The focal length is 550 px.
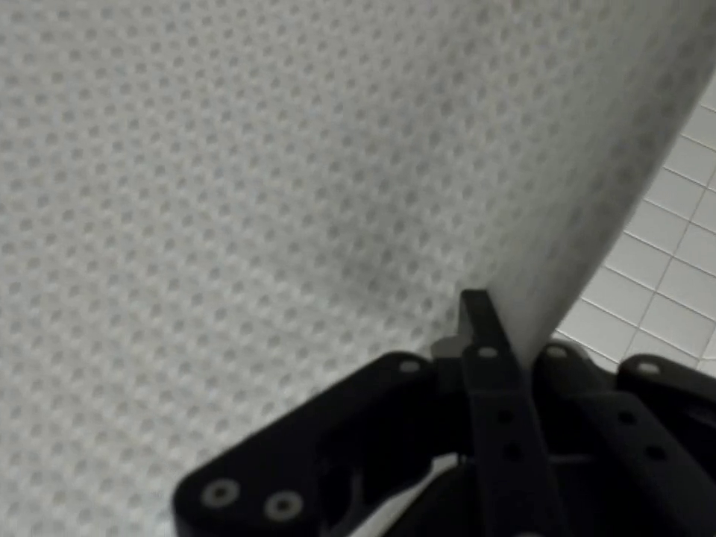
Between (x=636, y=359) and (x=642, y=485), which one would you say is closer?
(x=642, y=485)

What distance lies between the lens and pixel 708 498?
0.07 m

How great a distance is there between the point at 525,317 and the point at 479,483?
0.07 m

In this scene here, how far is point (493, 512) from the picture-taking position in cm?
7.1

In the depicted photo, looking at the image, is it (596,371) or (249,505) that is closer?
(249,505)

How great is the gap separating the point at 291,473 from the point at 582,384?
0.06 m

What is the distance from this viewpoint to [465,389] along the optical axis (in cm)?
10.7

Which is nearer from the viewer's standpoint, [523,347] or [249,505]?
[249,505]

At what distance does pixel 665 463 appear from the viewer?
82mm

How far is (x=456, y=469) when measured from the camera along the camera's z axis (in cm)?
9.2

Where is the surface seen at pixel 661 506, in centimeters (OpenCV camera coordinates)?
(4.2, 3.3, 7.3)

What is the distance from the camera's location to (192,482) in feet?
0.28

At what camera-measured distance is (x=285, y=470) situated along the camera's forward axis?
8.9cm

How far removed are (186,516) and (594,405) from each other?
71mm

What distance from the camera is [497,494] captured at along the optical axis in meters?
0.07

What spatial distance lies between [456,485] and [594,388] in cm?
3.9

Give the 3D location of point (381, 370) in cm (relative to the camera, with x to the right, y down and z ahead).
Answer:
(0.5, 2.2, 11.6)

